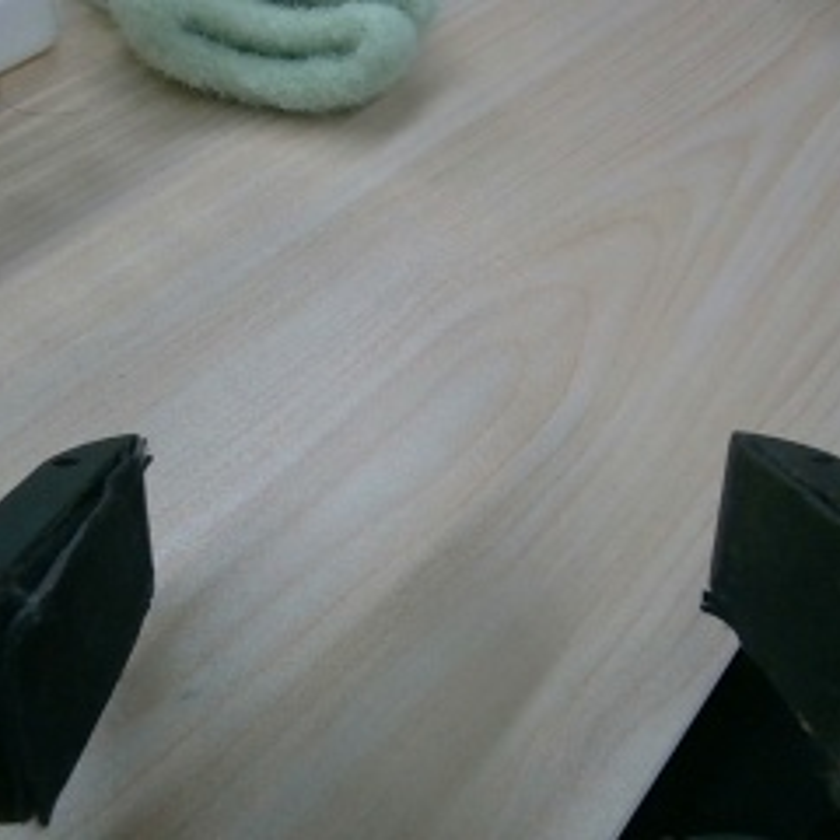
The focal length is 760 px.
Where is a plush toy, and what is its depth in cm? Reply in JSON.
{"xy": [278, 54], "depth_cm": 16.0}
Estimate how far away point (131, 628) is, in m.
0.09
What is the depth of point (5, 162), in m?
0.15
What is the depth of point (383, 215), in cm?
15.5
